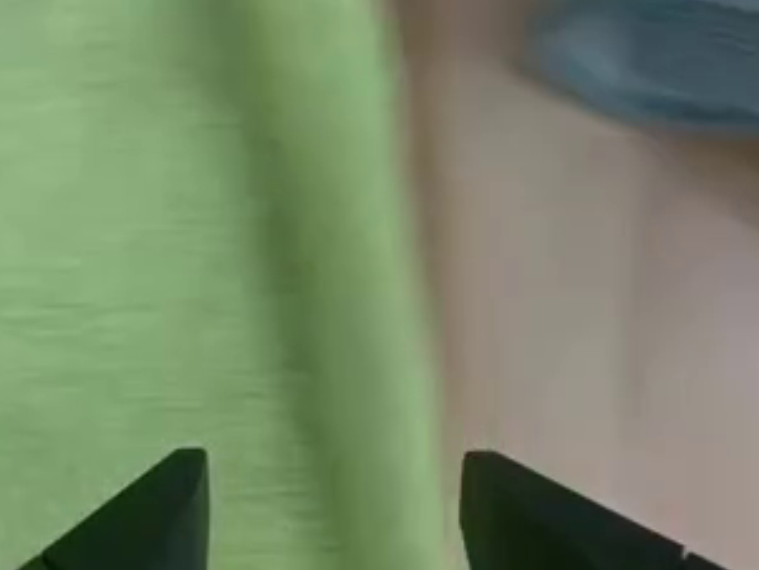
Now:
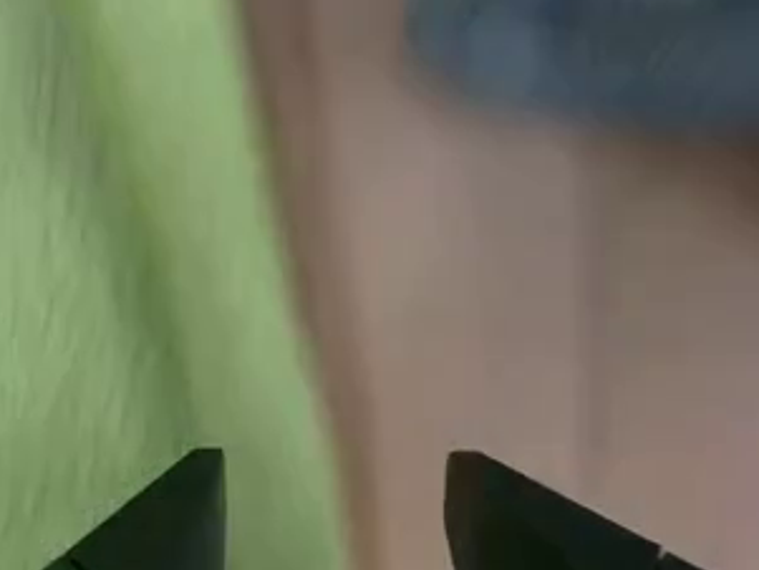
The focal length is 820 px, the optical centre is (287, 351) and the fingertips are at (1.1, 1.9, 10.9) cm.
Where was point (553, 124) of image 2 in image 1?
[625, 127]
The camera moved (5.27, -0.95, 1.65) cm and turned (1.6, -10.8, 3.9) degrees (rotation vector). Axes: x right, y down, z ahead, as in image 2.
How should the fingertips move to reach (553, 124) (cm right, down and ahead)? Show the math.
In image 1: (625, 127)
Lens distortion: small
Corrected for the turn = (625, 127) rotated by (-1.6, 10.8, -3.9) degrees = (802, 100)
Disparity in x = 802 - 553 = 249 px
Pixels from centre = 802 - 287 = 515 px
Depth = (focal length · move right - pixels from centre · move ahead) / disparity = (820 · 5.27 - 515 · 1.65) / 249 = (4321.4 - 849.75) / 249 = 3471.65 / 249 = 13.9 cm
Right of the camera = (x - centre x) · depth / focal length = (553 - 287) · 13.9 / 820 = 4.5 cm
Down from the camera = (y - centre y) · depth / focal length = (124 - 351) · 13.9 / 820 = -3.8 cm
From the fingertips = (right, down, depth) - fingertips = (4.5, -3.8, 13.9) - (1.1, 1.9, 10.9) = (3.4, -5.7, 3.0) cm
Between the fingers? no
